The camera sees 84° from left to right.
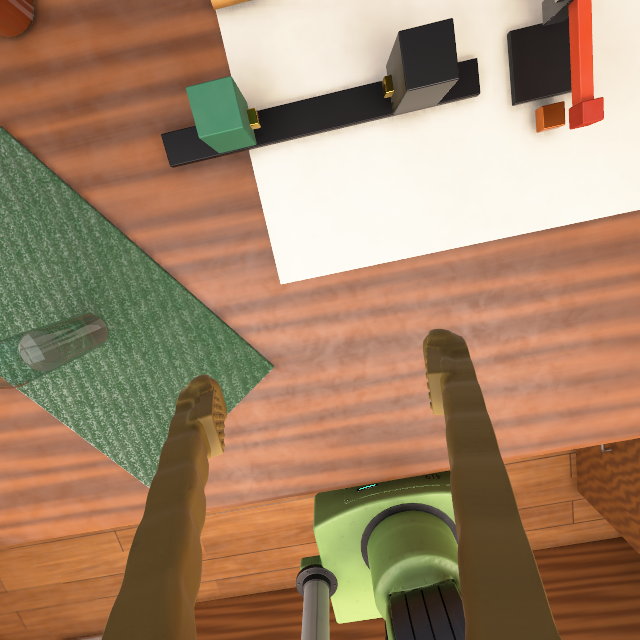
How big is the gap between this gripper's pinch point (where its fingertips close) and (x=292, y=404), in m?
0.535

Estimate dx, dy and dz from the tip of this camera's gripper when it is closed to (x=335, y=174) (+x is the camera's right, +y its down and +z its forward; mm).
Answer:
(24, -267, 410)

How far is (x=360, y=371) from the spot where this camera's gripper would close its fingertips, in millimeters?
507

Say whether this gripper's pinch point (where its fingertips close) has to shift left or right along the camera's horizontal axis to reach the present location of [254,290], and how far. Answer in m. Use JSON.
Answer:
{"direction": "left", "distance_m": 0.119}

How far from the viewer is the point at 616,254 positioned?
0.610 m

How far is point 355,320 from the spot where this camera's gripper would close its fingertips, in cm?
47.8

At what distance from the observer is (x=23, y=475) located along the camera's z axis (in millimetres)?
732

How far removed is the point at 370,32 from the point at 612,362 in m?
0.707

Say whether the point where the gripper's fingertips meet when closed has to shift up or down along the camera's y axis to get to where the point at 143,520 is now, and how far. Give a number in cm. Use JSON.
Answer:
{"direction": "down", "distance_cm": 2.3}

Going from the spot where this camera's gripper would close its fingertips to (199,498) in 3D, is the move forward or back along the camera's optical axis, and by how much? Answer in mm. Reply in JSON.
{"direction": "back", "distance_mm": 71}

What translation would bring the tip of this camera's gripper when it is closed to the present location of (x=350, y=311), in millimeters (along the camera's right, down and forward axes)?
(54, -42, 469)

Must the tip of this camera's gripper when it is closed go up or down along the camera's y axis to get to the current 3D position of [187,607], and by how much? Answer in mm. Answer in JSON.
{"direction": "down", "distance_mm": 30}

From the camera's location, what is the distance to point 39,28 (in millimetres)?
541

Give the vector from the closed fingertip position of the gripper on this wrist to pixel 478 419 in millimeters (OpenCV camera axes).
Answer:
(43, 1, -74)

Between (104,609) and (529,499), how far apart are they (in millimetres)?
2240

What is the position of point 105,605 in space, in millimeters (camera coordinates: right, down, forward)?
(-1127, 1500, 1852)

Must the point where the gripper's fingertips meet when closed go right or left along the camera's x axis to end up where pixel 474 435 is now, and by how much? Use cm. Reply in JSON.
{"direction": "right", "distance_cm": 3.9}

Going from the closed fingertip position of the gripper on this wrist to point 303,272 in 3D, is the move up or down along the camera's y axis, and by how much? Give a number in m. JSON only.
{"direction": "up", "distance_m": 0.110}

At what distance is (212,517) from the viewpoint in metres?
1.711

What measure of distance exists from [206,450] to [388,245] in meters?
0.532
